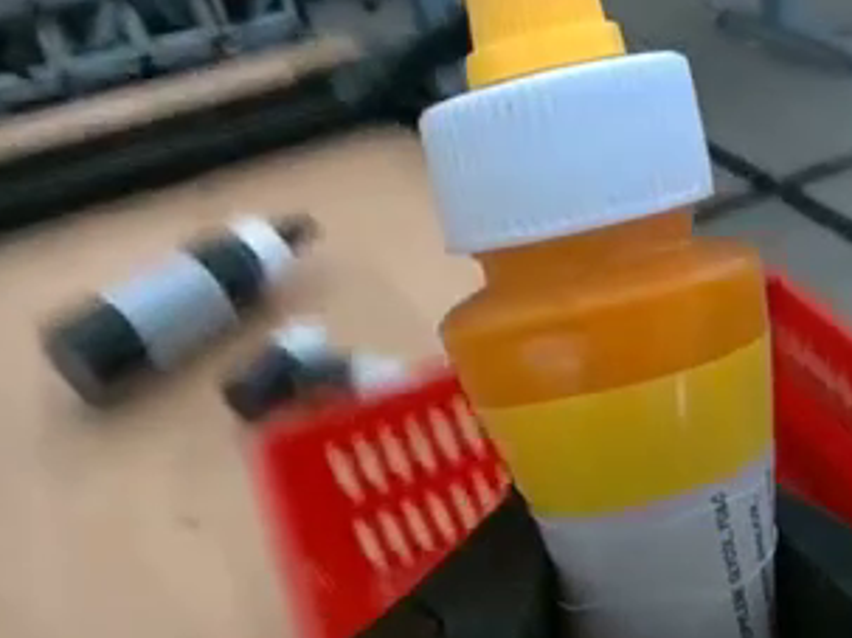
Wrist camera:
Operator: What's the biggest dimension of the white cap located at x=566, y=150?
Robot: 0.9 inches
